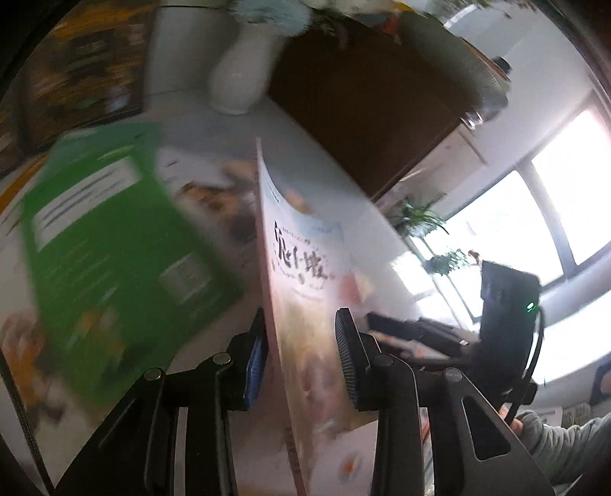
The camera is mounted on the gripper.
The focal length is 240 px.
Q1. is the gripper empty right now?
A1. No, it's not empty

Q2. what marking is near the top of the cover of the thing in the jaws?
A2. Dark brush-style characters

Q3. How much distance lies between the dark wooden cabinet at <363, 95> and the green book at <114, 244>, point to point?
A3. roughly 37.9 centimeters

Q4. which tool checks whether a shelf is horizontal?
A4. A spirit level

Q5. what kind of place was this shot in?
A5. Indoors, in a room with windows

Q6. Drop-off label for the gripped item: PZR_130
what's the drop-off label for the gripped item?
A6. The drop-off label is PZR_130.

Q7. Please report the distance between the lens and the white vase at <244, 76>.
A7. roughly 27.2 centimeters

